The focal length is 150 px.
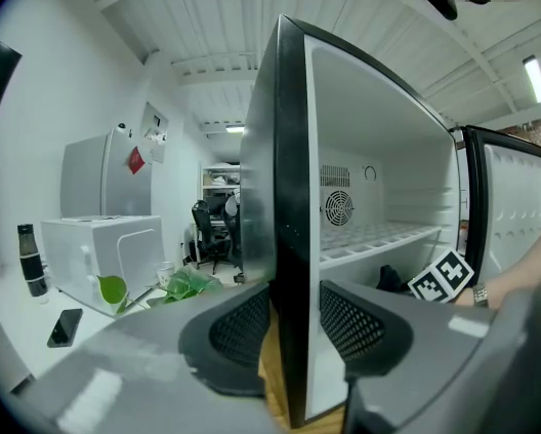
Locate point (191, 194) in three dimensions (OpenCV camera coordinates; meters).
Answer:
(-1.579, -0.422, 2.942)

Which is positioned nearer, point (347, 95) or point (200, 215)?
point (347, 95)

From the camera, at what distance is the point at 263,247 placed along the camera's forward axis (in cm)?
11.5

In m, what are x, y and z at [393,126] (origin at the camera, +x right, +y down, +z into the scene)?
(0.202, -0.149, 0.182)

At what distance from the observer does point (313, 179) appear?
0.10 m

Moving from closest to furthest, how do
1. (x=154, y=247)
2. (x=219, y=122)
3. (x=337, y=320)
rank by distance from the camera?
(x=337, y=320)
(x=154, y=247)
(x=219, y=122)

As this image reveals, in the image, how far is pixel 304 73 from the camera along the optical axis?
8.1cm

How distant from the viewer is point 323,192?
1.053 feet

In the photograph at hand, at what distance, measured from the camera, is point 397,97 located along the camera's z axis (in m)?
0.12

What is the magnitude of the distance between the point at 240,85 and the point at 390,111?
107.89 inches

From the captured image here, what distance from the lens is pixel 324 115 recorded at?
0.18 meters

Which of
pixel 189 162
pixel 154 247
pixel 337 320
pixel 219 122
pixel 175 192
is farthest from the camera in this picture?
pixel 219 122

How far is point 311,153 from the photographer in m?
0.09

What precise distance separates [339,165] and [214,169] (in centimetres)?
352.0

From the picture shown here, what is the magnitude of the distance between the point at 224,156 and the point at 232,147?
31.6cm

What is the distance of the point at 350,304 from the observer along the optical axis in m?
0.07

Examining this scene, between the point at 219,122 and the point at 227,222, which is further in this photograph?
the point at 219,122

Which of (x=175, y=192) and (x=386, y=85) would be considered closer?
(x=386, y=85)

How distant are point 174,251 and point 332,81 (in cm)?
278.7

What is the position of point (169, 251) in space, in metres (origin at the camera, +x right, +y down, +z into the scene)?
(-1.506, 0.531, 2.150)

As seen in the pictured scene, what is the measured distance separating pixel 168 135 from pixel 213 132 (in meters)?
1.73

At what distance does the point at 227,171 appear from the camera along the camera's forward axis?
347.9cm

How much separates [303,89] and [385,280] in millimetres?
388
